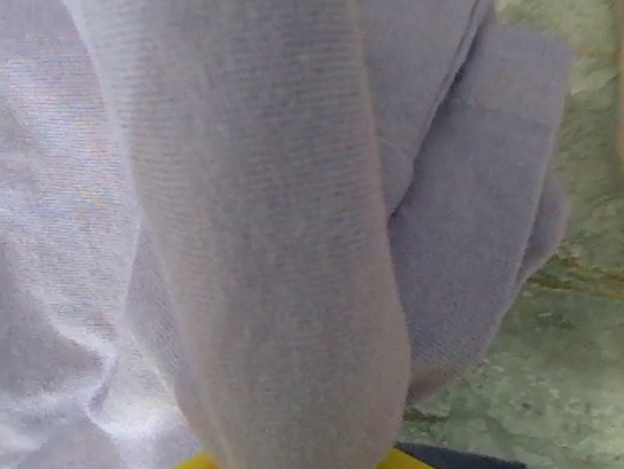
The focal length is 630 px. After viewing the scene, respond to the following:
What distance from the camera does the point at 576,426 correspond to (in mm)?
205

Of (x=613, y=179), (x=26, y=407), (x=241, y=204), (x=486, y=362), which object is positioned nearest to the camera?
(x=241, y=204)

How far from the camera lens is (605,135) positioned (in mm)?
191

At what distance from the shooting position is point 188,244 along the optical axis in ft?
0.20

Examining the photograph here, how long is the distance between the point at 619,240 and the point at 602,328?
1.11 inches

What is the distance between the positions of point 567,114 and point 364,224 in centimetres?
15.4

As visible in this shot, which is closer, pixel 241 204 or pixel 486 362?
pixel 241 204

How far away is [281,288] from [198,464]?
0.03 m

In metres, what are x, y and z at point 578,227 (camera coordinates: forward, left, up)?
(0.197, -0.082, 0.002)

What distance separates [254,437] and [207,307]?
0.046ft

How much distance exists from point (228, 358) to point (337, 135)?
2.4 cm

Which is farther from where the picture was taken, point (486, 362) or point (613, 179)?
point (486, 362)

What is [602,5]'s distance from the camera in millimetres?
187

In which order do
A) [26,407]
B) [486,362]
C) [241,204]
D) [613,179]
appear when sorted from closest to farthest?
[241,204] → [26,407] → [613,179] → [486,362]

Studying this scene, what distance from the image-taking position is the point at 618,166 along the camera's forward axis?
191mm

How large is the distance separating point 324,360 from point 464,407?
172mm

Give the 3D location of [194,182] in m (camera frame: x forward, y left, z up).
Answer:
(0.060, 0.011, 0.005)

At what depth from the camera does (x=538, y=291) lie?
205mm

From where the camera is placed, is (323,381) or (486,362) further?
(486,362)

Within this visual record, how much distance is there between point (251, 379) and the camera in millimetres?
62

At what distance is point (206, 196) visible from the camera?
6.0cm

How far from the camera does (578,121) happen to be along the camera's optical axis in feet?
0.64

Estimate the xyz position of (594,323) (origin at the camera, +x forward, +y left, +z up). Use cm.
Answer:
(19.9, -8.8, -2.8)
